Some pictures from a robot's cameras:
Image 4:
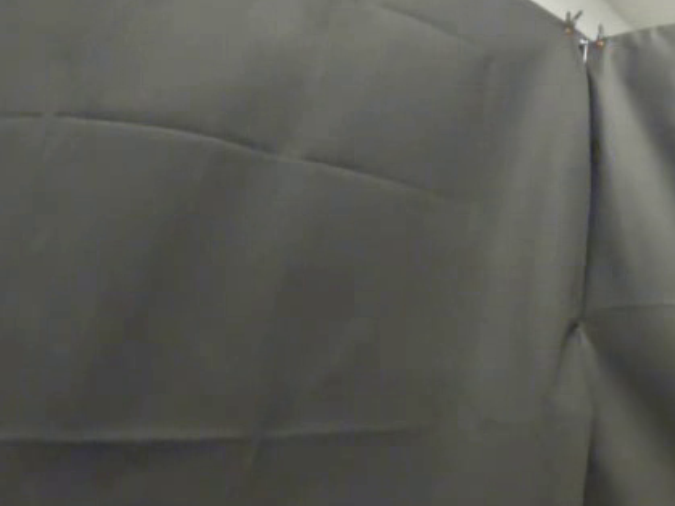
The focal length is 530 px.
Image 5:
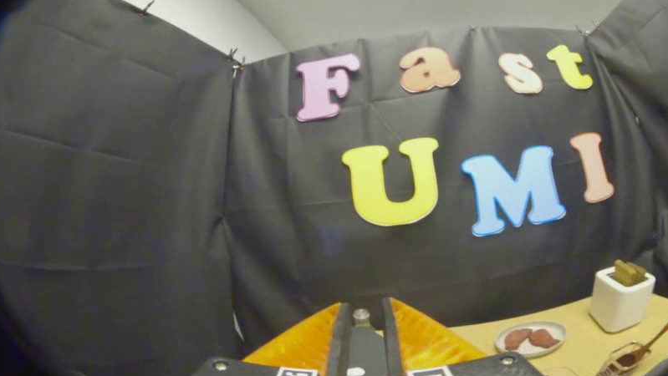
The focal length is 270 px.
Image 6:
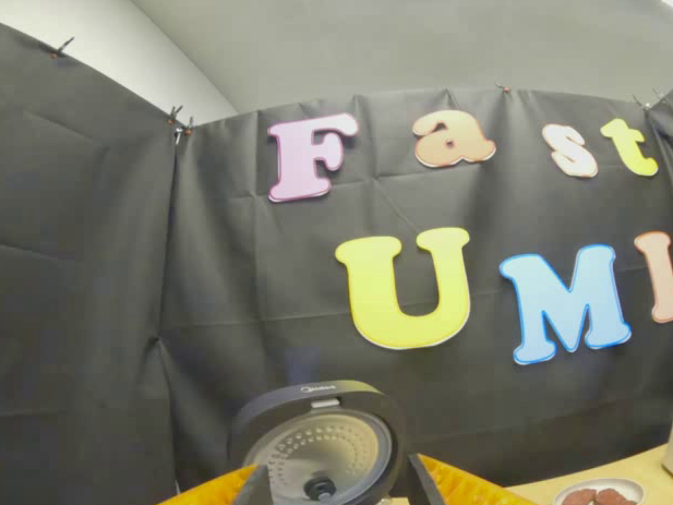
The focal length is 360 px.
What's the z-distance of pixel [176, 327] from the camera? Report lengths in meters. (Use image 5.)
Maybe 0.693 m.
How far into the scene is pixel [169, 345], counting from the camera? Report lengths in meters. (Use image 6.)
0.875 m, roughly.
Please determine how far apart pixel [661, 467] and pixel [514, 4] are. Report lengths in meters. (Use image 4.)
Straight line: 1.241 m.
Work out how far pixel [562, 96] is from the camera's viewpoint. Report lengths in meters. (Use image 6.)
It's roughly 1.033 m from the lens.
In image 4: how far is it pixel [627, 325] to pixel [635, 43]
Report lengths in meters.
roughly 0.853 m
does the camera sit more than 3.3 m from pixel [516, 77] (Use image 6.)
no
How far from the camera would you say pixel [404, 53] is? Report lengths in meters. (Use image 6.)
Roughly 2.297 m from the viewpoint.
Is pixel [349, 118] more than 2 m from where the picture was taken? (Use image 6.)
no
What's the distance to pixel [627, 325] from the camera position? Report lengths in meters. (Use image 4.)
Maybe 0.810 m.
